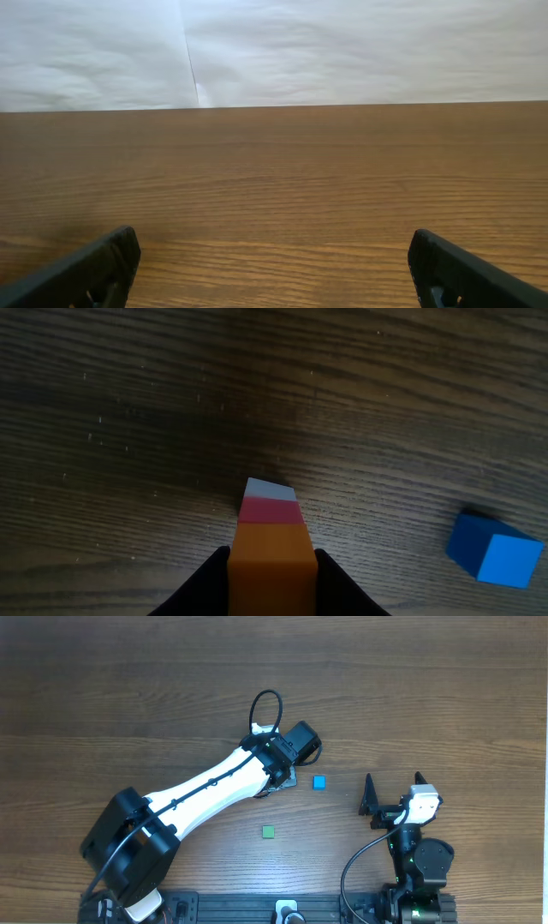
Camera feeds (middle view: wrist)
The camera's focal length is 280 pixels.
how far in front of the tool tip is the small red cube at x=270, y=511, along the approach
~0.9 inches
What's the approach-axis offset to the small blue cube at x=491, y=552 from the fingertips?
~1.5 inches
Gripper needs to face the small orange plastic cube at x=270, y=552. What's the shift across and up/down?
0.0 inches right and 0.6 inches up
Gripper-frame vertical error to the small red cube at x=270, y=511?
0.2 inches up
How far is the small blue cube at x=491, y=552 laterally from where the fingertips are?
4.2 inches right
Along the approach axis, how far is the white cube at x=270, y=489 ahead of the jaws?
~2.1 inches
